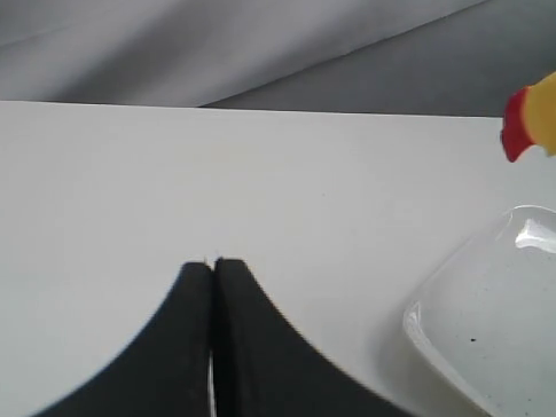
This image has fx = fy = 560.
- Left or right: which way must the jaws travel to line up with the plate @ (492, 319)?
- right
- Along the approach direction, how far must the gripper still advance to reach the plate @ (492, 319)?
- approx. 8.8 in
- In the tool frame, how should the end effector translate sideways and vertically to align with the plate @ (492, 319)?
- right: 7.4 in, then down: 6.1 in
